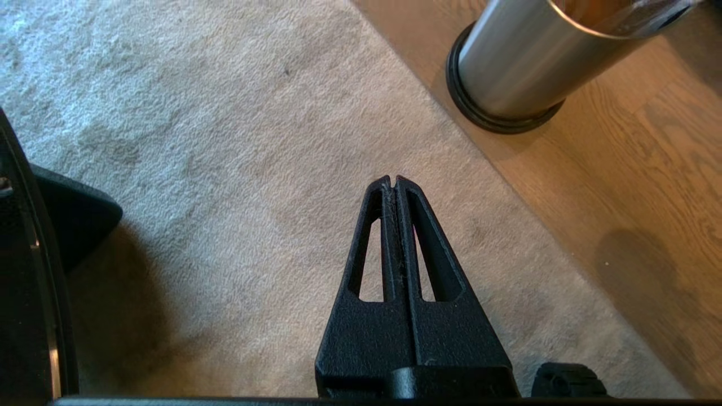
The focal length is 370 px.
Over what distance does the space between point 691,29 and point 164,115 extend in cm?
101.2

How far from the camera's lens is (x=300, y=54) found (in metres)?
0.690

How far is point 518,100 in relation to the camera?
0.586 metres

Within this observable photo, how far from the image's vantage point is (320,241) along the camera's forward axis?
2.163 ft

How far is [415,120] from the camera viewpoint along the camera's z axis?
2.237 feet

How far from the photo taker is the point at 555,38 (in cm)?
42.2

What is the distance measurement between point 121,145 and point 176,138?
0.337 feet

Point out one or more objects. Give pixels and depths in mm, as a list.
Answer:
- trash bin (524, 62): 493 mm

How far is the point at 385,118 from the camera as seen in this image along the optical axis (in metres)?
0.681

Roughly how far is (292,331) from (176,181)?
0.340 metres

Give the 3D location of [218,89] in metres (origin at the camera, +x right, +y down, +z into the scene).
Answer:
(-0.264, -0.225, 0.682)

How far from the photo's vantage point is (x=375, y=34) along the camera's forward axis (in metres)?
0.696

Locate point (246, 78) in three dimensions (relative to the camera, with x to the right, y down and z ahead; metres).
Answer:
(-0.212, -0.247, 0.684)

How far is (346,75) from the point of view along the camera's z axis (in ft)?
2.256

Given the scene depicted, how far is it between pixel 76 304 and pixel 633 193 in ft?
3.377
